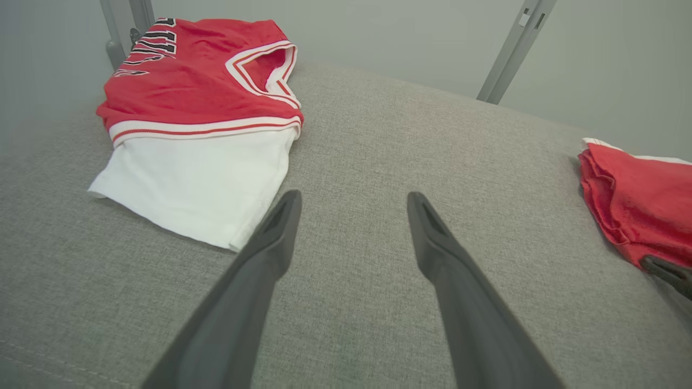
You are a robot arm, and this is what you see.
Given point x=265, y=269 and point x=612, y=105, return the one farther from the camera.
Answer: point x=612, y=105
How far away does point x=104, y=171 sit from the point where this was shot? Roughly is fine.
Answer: 18 cm
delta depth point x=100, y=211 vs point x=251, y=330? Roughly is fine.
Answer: 11 cm
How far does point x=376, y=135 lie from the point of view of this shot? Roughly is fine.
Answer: 28 cm
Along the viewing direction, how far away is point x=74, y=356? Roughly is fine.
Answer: 13 cm
